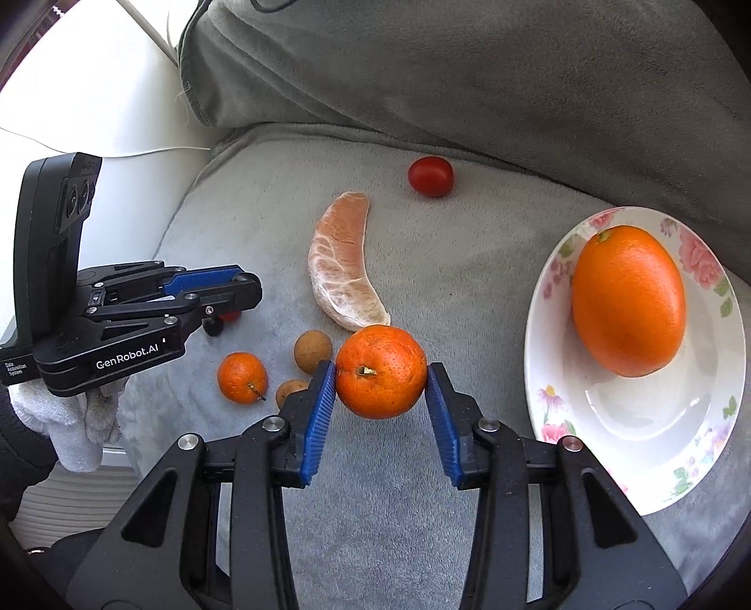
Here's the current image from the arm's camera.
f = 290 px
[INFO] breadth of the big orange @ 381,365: 3.6 cm.
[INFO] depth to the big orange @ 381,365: 10.5 cm.
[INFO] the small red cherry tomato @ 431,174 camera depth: 18.4 cm.
